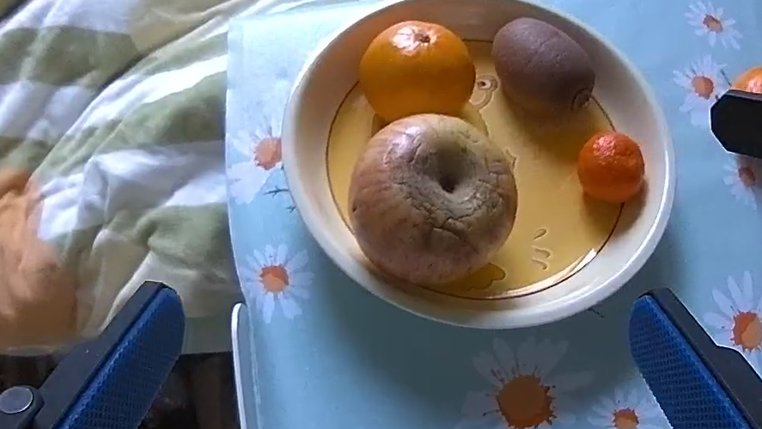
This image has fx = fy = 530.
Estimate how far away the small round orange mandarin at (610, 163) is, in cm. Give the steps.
True size ≈ 3.5 cm
Endpoints: (610, 131), (610, 202)
Apparent size = 202 - 131 = 71 px
Distance from the camera = focal length * true size / apparent size = 530 * 3.5 / 71 = 26.1 cm
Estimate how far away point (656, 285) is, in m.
0.248
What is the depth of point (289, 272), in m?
0.247
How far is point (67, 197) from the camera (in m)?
0.452
